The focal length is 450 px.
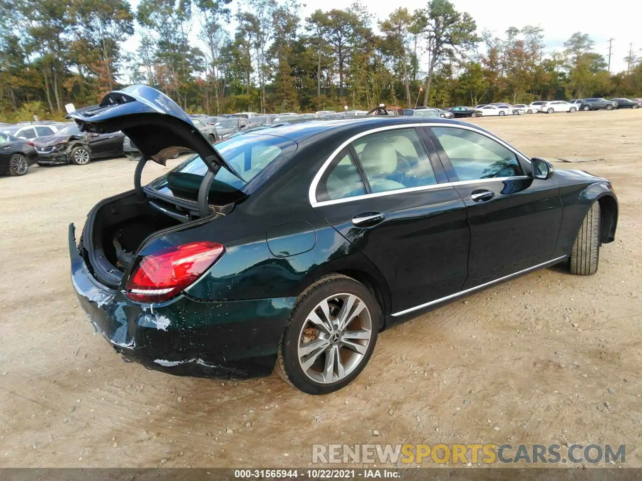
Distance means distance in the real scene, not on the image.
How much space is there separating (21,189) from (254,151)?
10.5 m

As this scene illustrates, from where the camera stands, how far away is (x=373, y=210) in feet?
9.09

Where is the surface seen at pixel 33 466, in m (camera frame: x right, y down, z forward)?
(-1.45, 1.14, 2.25)

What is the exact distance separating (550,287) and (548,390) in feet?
5.48

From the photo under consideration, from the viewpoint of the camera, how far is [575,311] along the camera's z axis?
369 centimetres

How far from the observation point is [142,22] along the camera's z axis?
180ft

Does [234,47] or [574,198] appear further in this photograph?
[234,47]

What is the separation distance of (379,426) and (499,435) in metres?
0.64

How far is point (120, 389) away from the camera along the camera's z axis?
2861 mm

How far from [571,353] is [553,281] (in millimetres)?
1322

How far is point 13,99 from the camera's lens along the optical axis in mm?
50062

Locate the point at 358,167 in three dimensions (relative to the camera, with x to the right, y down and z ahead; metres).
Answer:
(0.24, -0.47, 2.87)

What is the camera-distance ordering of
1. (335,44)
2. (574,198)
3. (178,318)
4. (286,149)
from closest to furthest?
(178,318) < (286,149) < (574,198) < (335,44)

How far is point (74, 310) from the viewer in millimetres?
3922

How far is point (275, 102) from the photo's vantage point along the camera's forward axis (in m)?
60.0

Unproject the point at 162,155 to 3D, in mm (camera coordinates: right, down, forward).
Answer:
(-1037, -557, 2922)

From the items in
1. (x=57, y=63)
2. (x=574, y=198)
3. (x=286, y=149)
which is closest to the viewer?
(x=286, y=149)

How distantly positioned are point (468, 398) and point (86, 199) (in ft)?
28.0

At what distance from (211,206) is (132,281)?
581 mm

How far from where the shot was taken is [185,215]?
2760mm

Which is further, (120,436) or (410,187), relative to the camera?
(410,187)

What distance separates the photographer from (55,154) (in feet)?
48.5

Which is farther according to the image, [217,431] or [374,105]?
[374,105]
